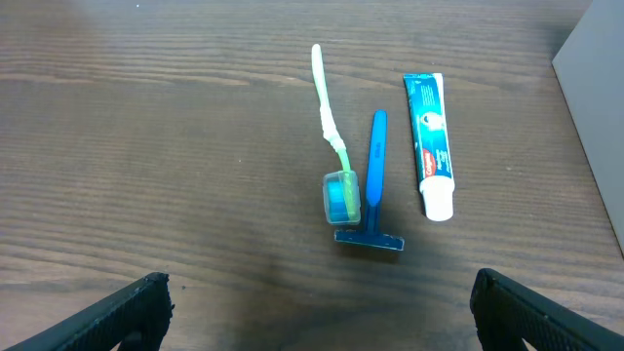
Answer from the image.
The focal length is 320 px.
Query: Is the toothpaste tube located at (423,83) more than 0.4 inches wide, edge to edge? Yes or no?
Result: Yes
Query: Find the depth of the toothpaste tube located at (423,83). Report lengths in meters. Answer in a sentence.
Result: The toothpaste tube located at (423,83) appears at a camera distance of 0.256 meters.
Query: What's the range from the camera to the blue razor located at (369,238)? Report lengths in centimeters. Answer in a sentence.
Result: Along the camera's viewing axis, the blue razor located at (369,238) is 19.5 centimeters out.
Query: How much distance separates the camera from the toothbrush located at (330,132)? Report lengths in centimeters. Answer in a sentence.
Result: Along the camera's viewing axis, the toothbrush located at (330,132) is 25.1 centimeters out.
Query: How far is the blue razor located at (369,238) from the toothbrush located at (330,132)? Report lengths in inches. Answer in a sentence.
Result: distance from the blue razor located at (369,238) to the toothbrush located at (330,132) is roughly 3.7 inches
